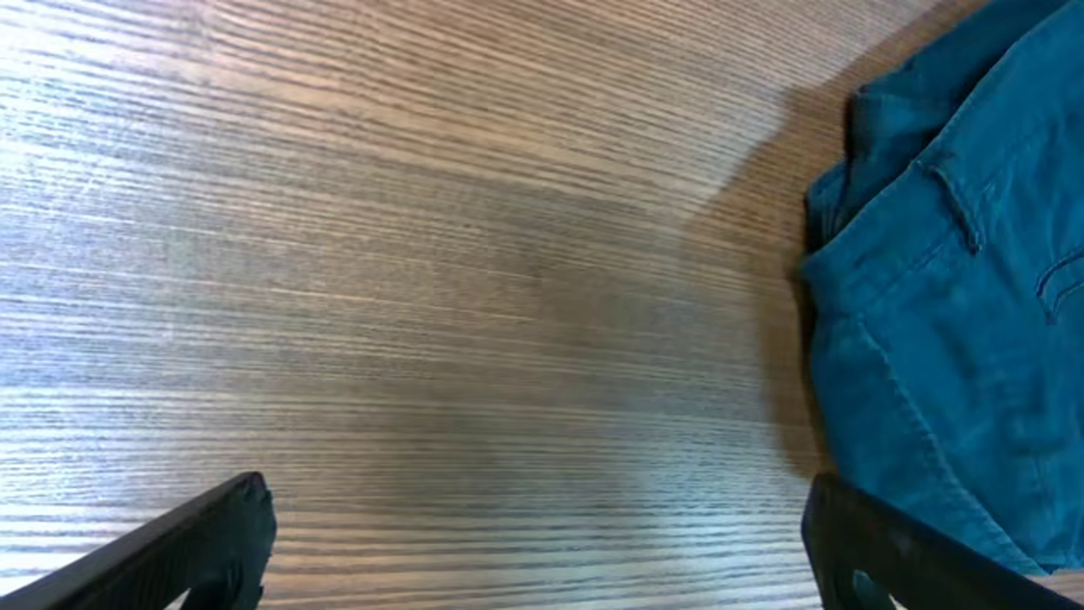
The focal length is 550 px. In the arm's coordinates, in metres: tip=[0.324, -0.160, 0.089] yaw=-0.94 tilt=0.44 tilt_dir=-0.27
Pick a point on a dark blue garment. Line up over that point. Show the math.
Dark blue garment: at (949, 322)
Spot straight below the gripper: (436, 350)
Offset right in the image: about 0.247 m
Offset up in the image: about -0.004 m
Image right, in the arm's axes = (cos(yaw), sin(yaw)) = (cos(-0.94), sin(-0.94)) = (0.590, -0.808)
Image up, in the arm's axes = (-sin(yaw), cos(yaw)) = (0.808, 0.590)
Move = offset right * image right + offset up * image up = 0.247 * (0.590, -0.808) + (-0.004) * (0.808, 0.590) = (0.142, -0.202) m
New position = tip + move = (0.324, -0.160) + (0.142, -0.202) = (0.466, -0.362) m
Length of the move = sqrt(0.142^2 + (-0.202)^2) = 0.247 m
Lined up before moving (within 0.02 m)? 0.247 >= 0.02, so no
